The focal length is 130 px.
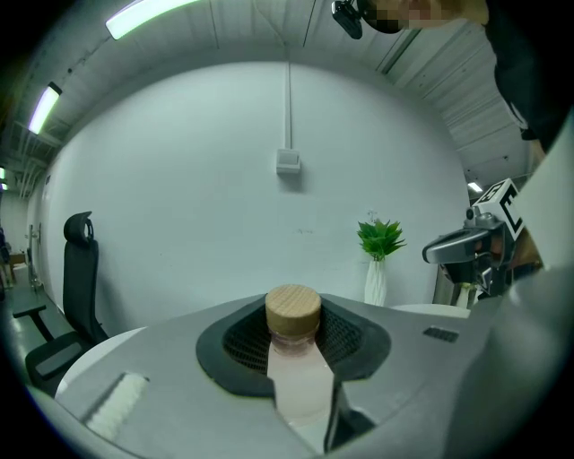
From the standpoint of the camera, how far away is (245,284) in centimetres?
46.4

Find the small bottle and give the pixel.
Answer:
[303,380]

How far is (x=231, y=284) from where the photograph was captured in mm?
457

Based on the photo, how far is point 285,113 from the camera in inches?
19.97

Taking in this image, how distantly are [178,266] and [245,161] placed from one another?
0.486 m

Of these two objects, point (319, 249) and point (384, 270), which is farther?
point (319, 249)

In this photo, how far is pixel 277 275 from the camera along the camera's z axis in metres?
0.481

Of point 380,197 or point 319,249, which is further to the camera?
point 380,197

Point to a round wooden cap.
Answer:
[293, 310]

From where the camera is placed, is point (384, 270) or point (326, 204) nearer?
point (384, 270)

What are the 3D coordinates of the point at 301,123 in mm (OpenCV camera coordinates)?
(57, -480, 519)

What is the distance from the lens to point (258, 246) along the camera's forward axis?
47.7cm

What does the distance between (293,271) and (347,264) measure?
0.224m

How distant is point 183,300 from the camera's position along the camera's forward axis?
42.5 centimetres

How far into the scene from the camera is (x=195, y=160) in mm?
453

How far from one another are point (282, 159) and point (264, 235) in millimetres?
285

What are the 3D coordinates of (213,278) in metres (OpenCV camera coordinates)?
(-0.283, 0.184, 0.448)

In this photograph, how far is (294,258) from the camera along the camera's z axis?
492 mm

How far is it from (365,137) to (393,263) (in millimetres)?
647
